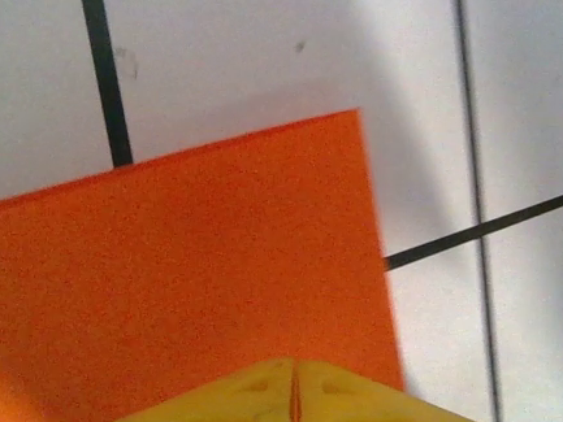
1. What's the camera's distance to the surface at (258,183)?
106 mm.
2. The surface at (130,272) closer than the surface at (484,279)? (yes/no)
Yes.
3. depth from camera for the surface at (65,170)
94 mm.
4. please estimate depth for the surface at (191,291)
101 mm.
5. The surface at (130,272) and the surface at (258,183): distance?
31 mm.
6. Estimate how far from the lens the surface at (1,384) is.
86 mm.
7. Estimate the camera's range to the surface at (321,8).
119 mm.
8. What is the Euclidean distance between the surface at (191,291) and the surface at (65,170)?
33 mm.
